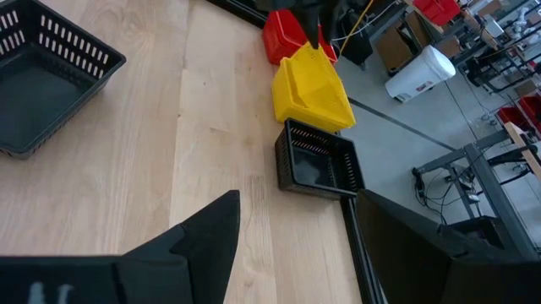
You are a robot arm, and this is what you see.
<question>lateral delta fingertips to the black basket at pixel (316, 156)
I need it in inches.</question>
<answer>3 inches right.</answer>
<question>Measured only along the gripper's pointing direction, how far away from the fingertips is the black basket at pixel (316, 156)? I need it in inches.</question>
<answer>15 inches.</answer>
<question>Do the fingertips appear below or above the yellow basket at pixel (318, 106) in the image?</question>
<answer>Below.</answer>
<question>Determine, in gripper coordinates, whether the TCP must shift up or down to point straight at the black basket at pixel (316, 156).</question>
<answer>Down.</answer>
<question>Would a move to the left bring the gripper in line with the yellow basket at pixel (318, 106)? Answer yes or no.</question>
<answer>No.</answer>
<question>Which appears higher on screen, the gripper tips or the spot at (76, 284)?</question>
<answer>The gripper tips.</answer>
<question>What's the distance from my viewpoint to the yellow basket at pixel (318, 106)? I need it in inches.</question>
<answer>20 inches.</answer>
